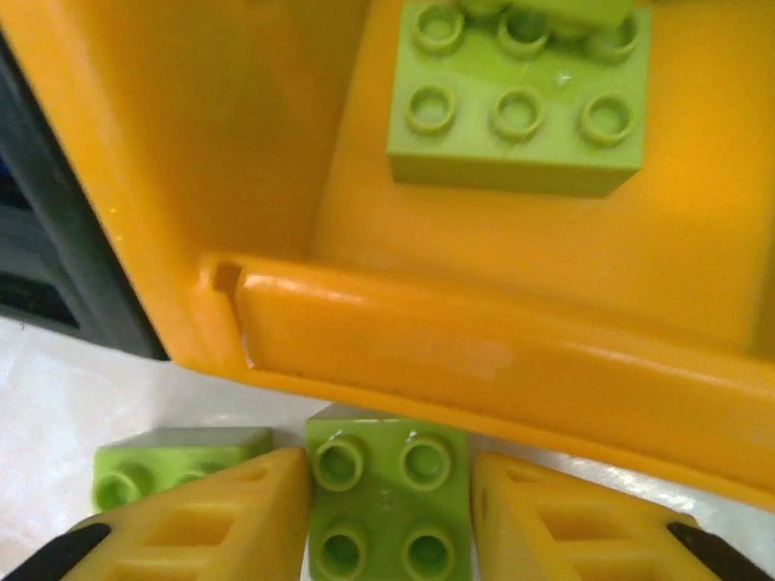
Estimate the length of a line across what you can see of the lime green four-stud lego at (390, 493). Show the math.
Actual size ≈ 3.1 cm
Endpoints: (313, 493), (469, 493)
Size in pixels = 469 − 313 = 156 px
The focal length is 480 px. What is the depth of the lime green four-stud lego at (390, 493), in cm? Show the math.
Distance = focal length × actual size ÷ size in pixels = 480 × 3.1 ÷ 156 = 9.5 cm
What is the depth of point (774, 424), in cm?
6.3
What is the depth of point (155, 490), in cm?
9.5
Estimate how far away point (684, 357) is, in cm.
6.2
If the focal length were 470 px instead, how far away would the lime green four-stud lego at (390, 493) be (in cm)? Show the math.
Distance = focal length × actual size ÷ size in pixels = 470 × 3.1 ÷ 156 = 9.3 cm
